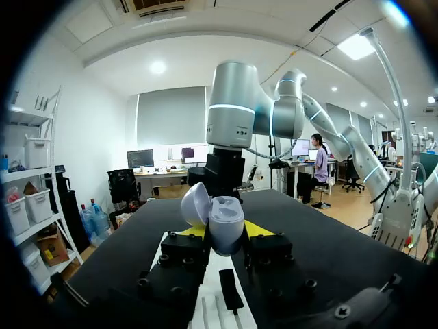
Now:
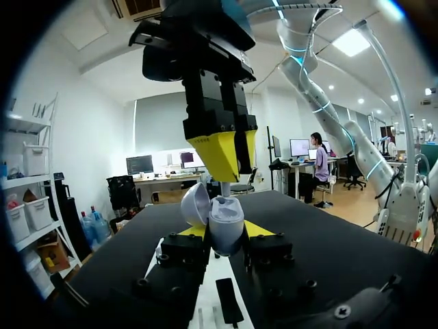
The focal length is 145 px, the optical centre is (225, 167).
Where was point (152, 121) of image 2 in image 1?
[154, 116]
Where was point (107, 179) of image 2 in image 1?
[108, 173]
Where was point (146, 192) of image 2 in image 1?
[146, 186]
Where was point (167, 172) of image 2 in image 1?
[167, 167]
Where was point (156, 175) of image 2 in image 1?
[156, 170]
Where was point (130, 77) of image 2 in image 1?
[134, 70]
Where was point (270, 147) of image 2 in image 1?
[271, 146]
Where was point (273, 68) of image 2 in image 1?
[277, 68]
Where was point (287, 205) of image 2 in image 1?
[286, 205]
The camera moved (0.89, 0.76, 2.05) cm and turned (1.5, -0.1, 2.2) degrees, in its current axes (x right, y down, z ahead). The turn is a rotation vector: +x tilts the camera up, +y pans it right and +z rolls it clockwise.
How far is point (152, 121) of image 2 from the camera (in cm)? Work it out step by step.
Match in image 1: (154, 116)
Lens distortion: too large to triangulate
Depth by eye ≈ 262.3 cm
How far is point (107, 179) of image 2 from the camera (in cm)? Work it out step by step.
Match in image 1: (108, 173)
Lens distortion: too large to triangulate
Depth by eye ≈ 150.4 cm
